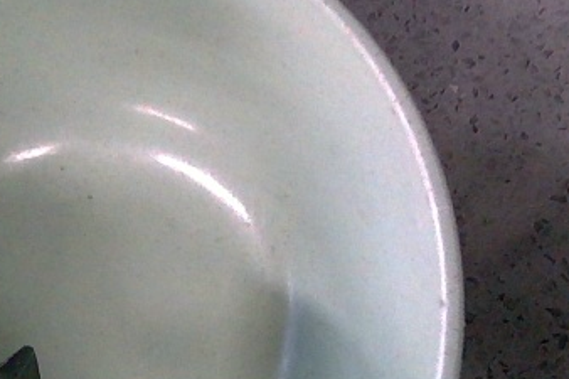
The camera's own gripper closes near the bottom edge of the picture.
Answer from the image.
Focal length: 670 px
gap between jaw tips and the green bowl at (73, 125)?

The fingertips are 8.3 cm from the green bowl at (73, 125).

